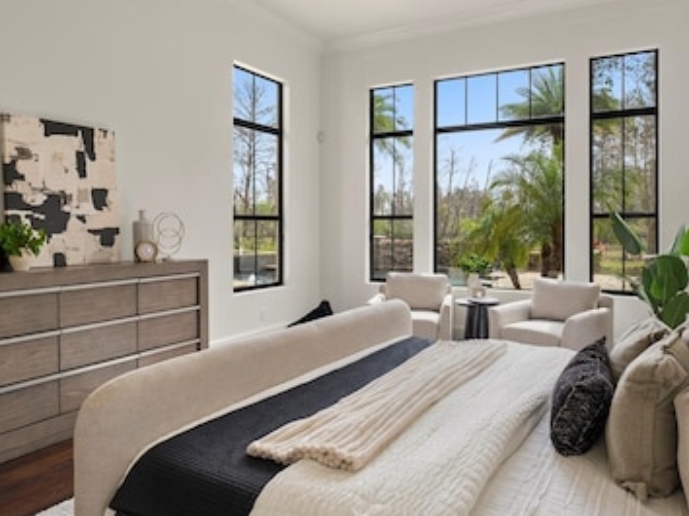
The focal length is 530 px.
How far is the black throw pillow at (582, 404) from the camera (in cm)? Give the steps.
Opposite edges: (597, 340), (570, 456)
Real size ≈ 36.4 cm
Apparent size = √((597 − 570)² + (456 − 340)²) = 119 px
Depth = focal length × real size ÷ apparent size = 530 × 36.4 ÷ 119 = 162.1 cm
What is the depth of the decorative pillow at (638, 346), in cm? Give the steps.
Opposite edges: (612, 375), (667, 326)
Real size ≈ 26.1 cm
Apparent size = √((667 − 612)² + (375 − 326)²) = 74 px
Depth = focal length × real size ÷ apparent size = 530 × 26.1 ÷ 74 = 186.9 cm
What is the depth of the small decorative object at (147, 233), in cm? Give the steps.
Opposite edges: (142, 209), (148, 262)
Real size ≈ 40.4 cm
Apparent size = √((148 − 142)² + (262 − 209)²) = 53 px
Depth = focal length × real size ÷ apparent size = 530 × 40.4 ÷ 53 = 404.0 cm
